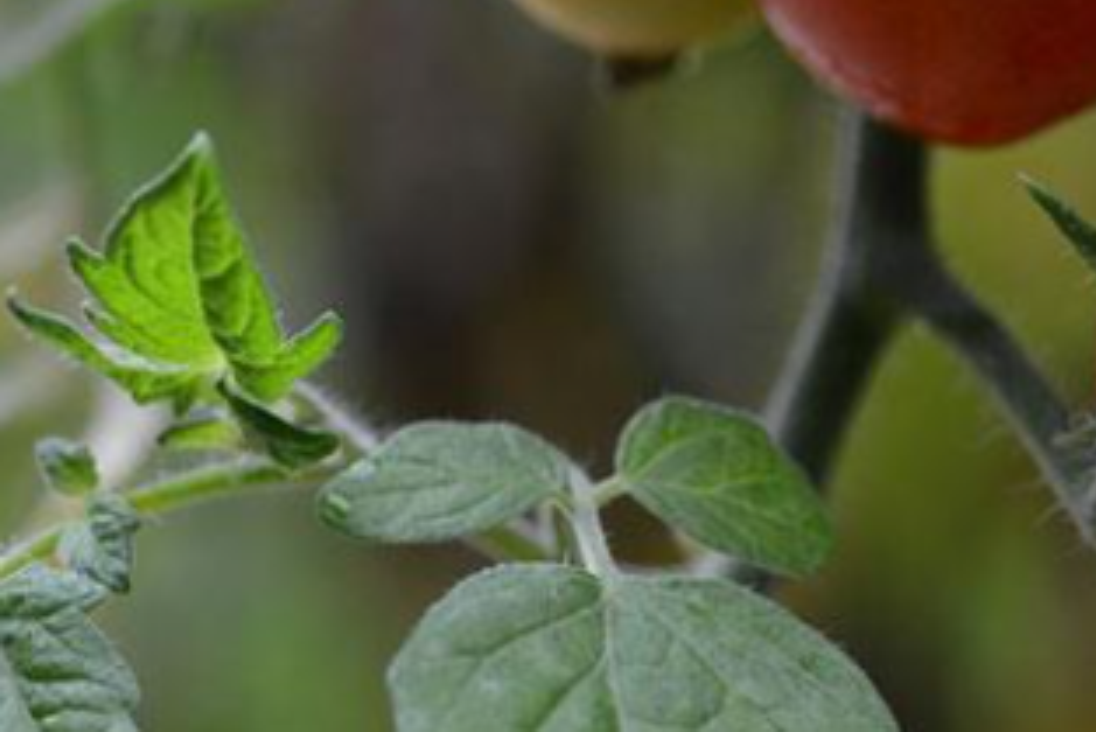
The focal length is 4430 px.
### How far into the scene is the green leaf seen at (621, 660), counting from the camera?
around 9.2 in

